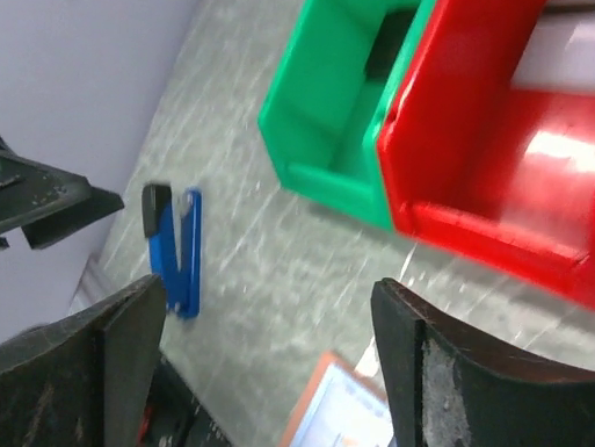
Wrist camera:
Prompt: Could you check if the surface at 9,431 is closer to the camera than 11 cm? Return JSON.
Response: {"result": true}

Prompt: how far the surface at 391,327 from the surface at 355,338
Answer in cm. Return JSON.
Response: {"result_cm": 20.9}

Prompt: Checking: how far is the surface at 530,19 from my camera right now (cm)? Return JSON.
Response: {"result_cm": 27.9}

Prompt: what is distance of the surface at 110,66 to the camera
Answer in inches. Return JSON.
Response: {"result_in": 25.4}

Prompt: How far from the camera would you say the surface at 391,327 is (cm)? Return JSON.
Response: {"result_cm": 12.4}

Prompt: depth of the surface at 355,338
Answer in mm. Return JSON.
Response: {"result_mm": 325}

